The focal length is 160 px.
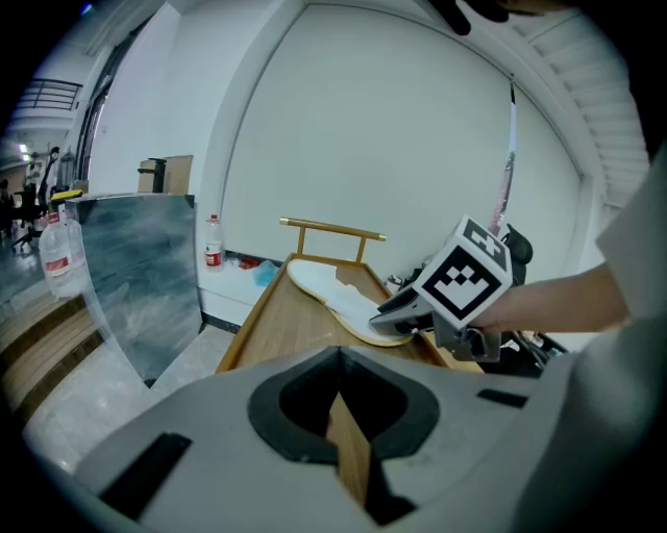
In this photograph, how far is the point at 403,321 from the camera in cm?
19.1

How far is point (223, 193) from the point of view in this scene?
0.721m

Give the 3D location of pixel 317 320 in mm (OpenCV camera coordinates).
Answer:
(-32, 98, 271)

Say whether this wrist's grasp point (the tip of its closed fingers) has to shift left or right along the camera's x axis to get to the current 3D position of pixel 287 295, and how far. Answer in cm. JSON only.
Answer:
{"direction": "left", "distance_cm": 11.1}

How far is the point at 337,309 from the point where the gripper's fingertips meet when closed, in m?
0.180

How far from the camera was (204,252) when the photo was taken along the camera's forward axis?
70.1 centimetres

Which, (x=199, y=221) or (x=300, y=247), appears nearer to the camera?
(x=300, y=247)

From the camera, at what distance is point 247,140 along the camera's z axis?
64.2 centimetres

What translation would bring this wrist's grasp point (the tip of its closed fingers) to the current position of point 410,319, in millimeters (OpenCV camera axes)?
(87, 15, 73)

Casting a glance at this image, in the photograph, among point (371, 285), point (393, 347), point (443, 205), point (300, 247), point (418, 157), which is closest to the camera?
point (393, 347)

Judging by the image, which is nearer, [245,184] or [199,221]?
[199,221]

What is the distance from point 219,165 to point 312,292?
0.857 meters

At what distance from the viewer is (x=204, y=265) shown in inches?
28.62

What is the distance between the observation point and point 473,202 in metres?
0.760

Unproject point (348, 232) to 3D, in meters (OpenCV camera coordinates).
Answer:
(0.049, -0.121, 0.560)

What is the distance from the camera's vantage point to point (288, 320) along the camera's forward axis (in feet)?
0.824

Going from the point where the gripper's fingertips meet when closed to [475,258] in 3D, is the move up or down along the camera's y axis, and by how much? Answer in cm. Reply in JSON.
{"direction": "up", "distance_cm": 5.9}

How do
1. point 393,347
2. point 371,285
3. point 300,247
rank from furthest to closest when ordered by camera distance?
point 300,247
point 371,285
point 393,347

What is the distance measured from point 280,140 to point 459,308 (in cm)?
95.9

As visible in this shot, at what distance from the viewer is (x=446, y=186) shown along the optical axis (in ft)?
2.416

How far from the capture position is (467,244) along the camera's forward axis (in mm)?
99

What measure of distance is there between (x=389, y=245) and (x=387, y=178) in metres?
0.361

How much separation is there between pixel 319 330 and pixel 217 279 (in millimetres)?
820

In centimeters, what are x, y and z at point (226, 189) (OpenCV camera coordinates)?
(-60.8, -42.6, 72.3)

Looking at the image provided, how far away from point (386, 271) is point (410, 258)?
16.3cm

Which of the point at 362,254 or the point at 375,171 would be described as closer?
the point at 362,254

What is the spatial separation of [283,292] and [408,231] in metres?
0.761
